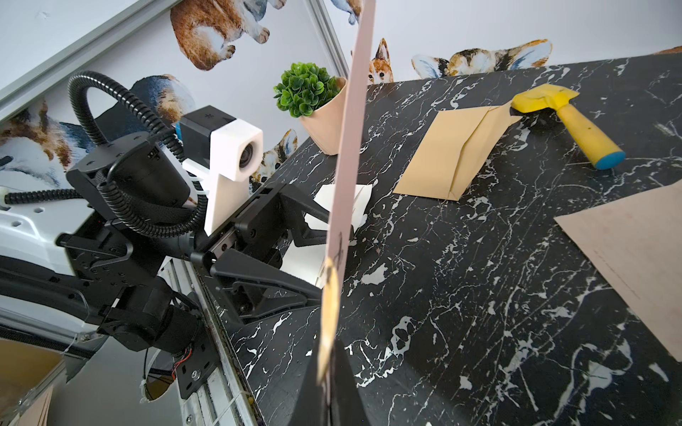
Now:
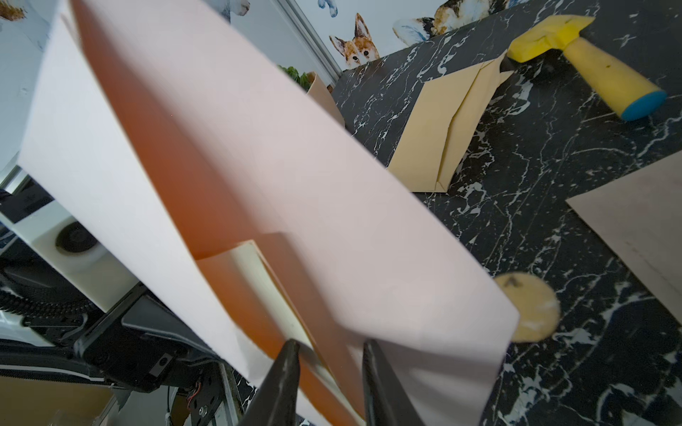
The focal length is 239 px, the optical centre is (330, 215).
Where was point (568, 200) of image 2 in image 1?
[555, 218]
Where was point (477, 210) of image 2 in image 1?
[484, 217]
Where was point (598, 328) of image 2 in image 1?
[574, 307]
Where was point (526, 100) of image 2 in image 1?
[525, 142]
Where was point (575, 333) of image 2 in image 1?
[558, 309]
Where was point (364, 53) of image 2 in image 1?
[380, 75]
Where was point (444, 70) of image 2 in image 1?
[456, 105]
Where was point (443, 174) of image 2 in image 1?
[455, 186]
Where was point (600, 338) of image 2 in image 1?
[575, 313]
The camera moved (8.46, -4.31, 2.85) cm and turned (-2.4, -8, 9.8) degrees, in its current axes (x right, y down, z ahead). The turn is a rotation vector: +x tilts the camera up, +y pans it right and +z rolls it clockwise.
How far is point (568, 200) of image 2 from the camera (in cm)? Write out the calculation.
In image 1: (555, 218)
Lens distortion: small
Without the rotation = (555, 218) rotated by (2.4, 8, -9.8) degrees = (625, 160)
Disparity in x = 625 - 568 = 57 px
Pixels from centre = 625 - 330 = 295 px
Depth = (focal length * move right - pixels from centre * move ahead) / disparity = (239 * 8.46 - 295 * 2.85) / 57 = (2021.94 - 840.75) / 57 = 1181.19 / 57 = 20.7 cm
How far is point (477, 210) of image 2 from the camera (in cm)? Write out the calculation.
In image 1: (484, 217)
Lens distortion: small
Without the rotation = (484, 217) rotated by (2.4, 8, -9.8) degrees = (534, 174)
Disparity in x = 534 - 477 = 57 px
Pixels from centre = 534 - 330 = 204 px
Depth = (focal length * move right - pixels from centre * move ahead) / disparity = (239 * 8.46 - 204 * 2.85) / 57 = (2021.94 - 581.4) / 57 = 1440.54 / 57 = 25.3 cm
